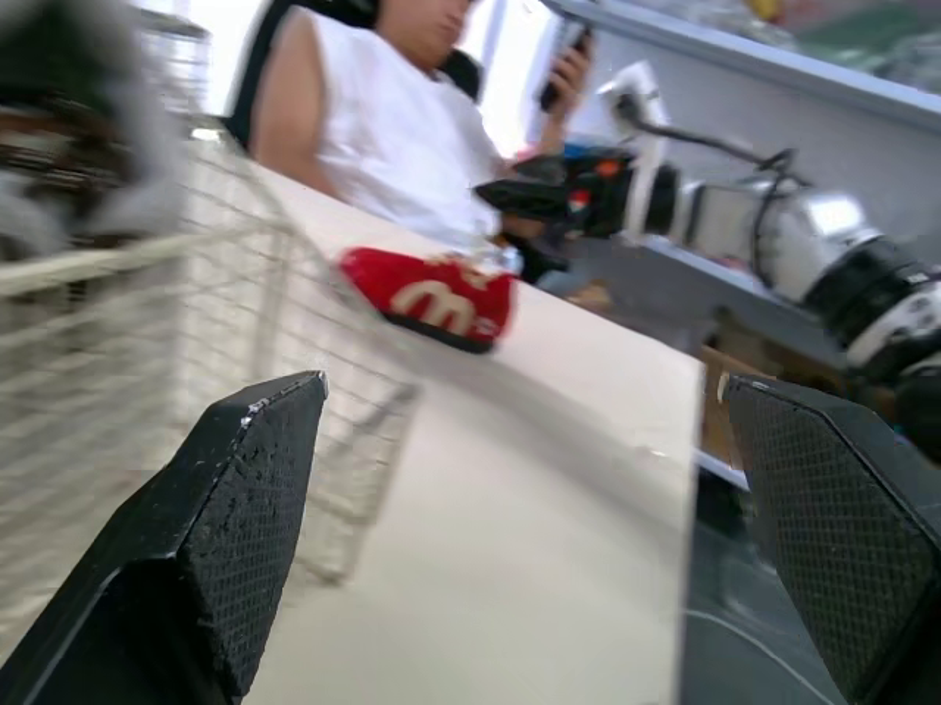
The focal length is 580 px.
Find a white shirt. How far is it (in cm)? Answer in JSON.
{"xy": [406, 147], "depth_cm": 98.9}
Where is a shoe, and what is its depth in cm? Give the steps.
Pixel: (438, 297)
Endpoints: (339, 261), (510, 320)
Size in the image = √((510 - 339)² + (320 - 261)²) = 181 px
True size ≈ 15.3 cm
Distance from the camera = focal length · true size / size in the image = 580 · 15.3 / 181 = 49.0 cm
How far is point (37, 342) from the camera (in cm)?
13.6
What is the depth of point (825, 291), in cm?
36.5
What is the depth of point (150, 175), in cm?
14.4
